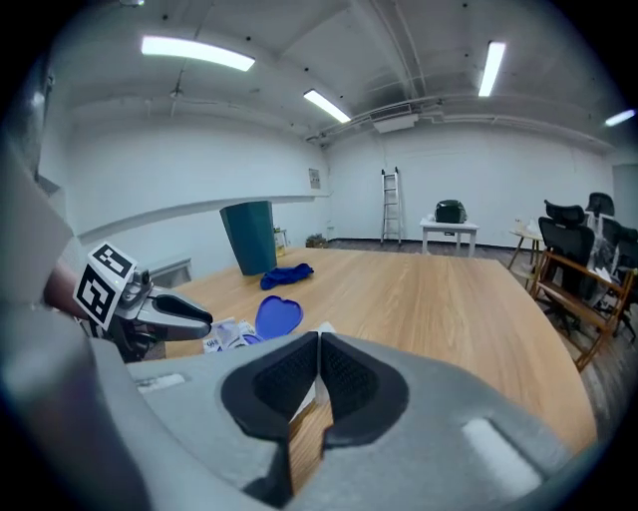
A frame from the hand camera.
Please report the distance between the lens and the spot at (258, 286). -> Roughly 0.47 m
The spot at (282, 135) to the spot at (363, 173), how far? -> Roughly 2.21 m
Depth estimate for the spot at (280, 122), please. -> Roughly 2.46 m
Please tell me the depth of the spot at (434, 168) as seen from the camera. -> Roughly 2.58 m
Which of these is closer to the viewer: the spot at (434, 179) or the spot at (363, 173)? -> The spot at (434, 179)
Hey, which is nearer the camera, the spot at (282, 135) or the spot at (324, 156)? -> The spot at (282, 135)
